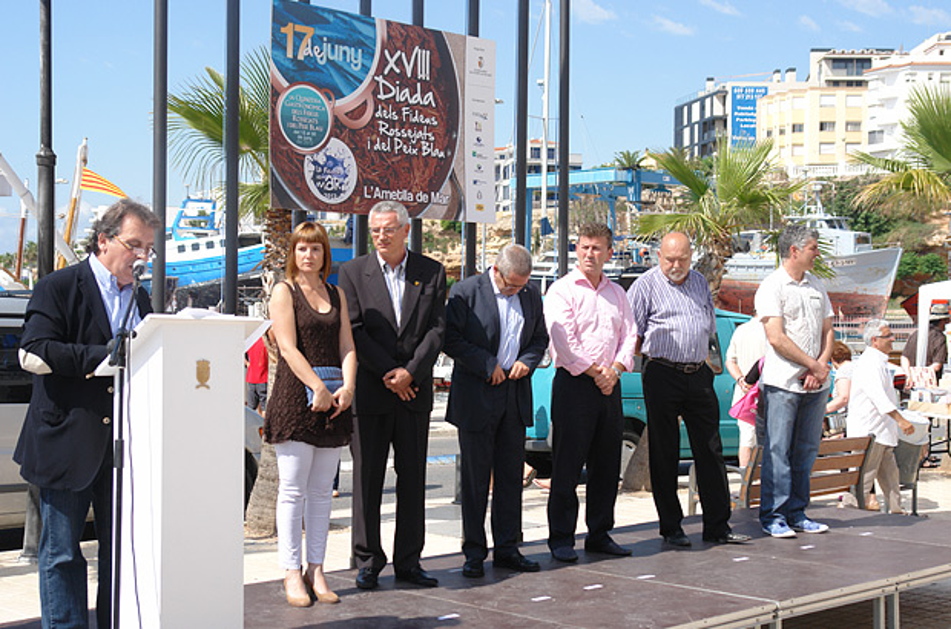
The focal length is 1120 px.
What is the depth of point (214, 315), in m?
4.320
